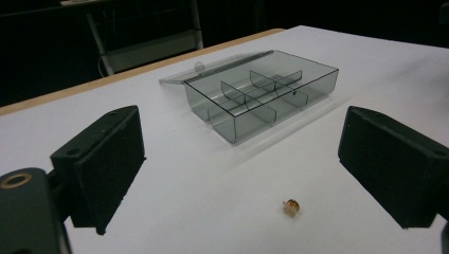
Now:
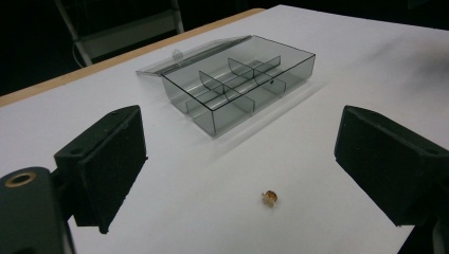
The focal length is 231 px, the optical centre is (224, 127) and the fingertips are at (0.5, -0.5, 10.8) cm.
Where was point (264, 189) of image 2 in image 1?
[285, 197]
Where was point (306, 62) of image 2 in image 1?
[329, 77]
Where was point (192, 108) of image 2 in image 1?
[213, 115]
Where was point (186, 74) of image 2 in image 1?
[209, 84]
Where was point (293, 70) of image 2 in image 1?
[315, 83]
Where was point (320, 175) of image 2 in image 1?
[345, 187]
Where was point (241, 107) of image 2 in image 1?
[262, 117]
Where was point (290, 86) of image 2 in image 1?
[312, 99]
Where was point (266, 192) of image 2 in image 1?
[287, 200]
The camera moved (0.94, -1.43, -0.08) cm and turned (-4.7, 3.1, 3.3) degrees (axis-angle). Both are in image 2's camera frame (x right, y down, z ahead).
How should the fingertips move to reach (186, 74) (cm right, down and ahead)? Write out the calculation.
Same point in image 1: (209, 84)
Lens distortion: small
Without the rotation = (209, 84) rotated by (4.7, -3.1, -3.3) degrees = (193, 65)
Disparity in y = 65 − 74 = -9 px, too small to triangulate
Depth by eye ≈ 34.6 cm
Right of the camera = (x − centre x) × depth / focal length = (186 − 224) × 34.6 / 231 = -5.7 cm
Down from the camera = (y − centre y) × depth / focal length = (74 − 127) × 34.6 / 231 = -7.9 cm
Offset = (right, down, depth) − fingertips = (-5.7, -7.9, 34.6) − (0.5, -0.5, 10.8) = (-6.2, -7.4, 23.8) cm
If I closed now, would that point be between the fingertips? no
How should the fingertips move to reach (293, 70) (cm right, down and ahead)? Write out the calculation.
Same point in image 1: (315, 83)
Lens distortion: small
Without the rotation = (315, 83) rotated by (4.7, -3.1, -3.3) degrees = (299, 59)
Disparity in y = 59 − 70 = -11 px
Pixels from centre = 59 − 127 = -68 px
Depth = (focal length × move down − pixels from centre × move ahead) / disparity = (231 × (-1.43) − (-68) × (-0.08)) / (-11) = (-330.33 − 5.44) / (-11) = -335.77 / (-11) = 30.5 cm
Right of the camera = (x − centre x) × depth / focal length = (293 − 224) × 30.5 / 231 = 9.1 cm
Down from the camera = (y − centre y) × depth / focal length = (70 − 127) × 30.5 / 231 = -7.5 cm
Offset = (right, down, depth) − fingertips = (9.1, -7.5, 30.5) − (0.5, -0.5, 10.8) = (8.6, -7.0, 19.7) cm
If I closed now, would that point be between the fingertips? no
